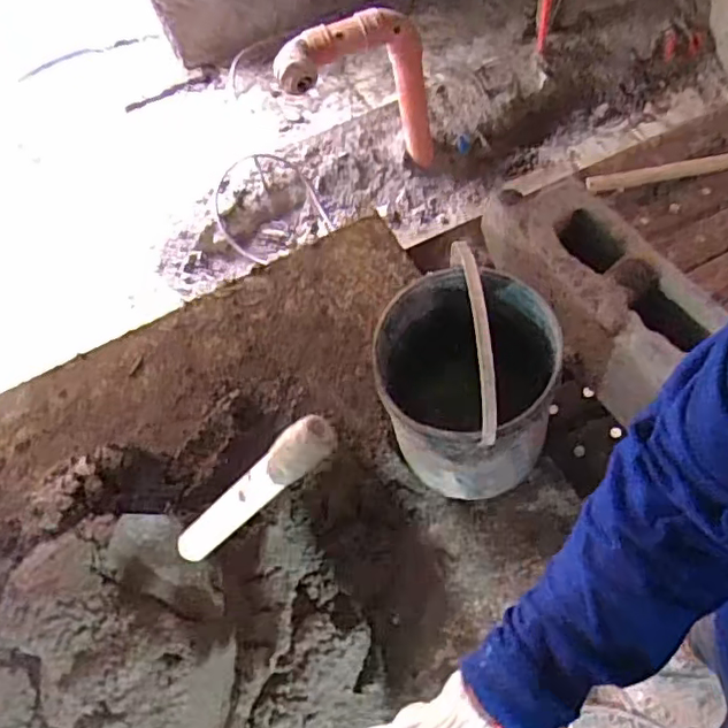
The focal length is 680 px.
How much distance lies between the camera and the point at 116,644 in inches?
24.25

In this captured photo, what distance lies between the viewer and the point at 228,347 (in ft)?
2.89

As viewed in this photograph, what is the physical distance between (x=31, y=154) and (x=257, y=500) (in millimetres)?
1566

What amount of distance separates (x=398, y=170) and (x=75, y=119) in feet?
2.74

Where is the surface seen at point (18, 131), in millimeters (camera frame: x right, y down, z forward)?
(-854, -578, 1705)

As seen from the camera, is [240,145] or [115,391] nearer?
[115,391]

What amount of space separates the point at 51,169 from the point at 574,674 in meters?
1.77

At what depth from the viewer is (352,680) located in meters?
0.66

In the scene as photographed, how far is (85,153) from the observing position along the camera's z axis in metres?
1.76

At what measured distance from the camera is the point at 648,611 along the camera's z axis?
404mm

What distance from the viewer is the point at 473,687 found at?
42.2 cm

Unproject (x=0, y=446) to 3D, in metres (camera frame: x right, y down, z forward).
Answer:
(-0.443, 0.100, 0.854)

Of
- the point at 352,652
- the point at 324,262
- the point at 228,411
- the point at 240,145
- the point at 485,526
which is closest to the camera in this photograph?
the point at 352,652

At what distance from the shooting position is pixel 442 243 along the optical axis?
3.065ft

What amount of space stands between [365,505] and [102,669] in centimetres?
28.8

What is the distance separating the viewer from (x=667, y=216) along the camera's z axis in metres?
0.91

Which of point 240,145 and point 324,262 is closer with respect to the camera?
point 324,262

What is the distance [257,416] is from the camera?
82.2 cm

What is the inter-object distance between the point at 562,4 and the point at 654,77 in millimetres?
318

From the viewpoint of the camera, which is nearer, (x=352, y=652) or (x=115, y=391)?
(x=352, y=652)

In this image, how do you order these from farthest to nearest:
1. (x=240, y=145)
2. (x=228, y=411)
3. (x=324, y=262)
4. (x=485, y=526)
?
1. (x=240, y=145)
2. (x=324, y=262)
3. (x=228, y=411)
4. (x=485, y=526)

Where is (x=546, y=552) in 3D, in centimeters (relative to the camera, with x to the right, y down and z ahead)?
(19.5, 20.1, 71.8)

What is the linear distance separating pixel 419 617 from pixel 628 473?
0.36 metres
